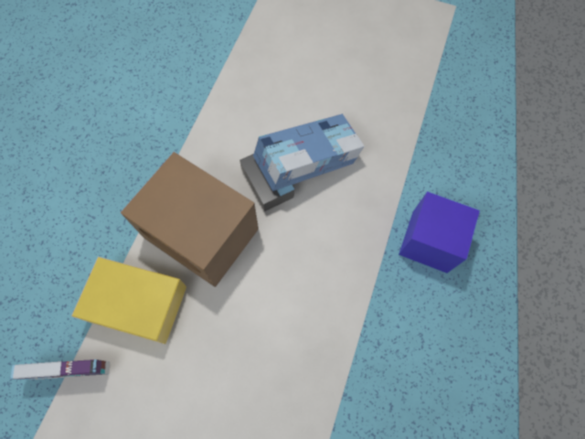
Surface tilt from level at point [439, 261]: 90°
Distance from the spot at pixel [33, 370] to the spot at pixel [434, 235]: 32.8 cm
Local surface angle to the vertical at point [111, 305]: 90°
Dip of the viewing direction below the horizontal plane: 69°
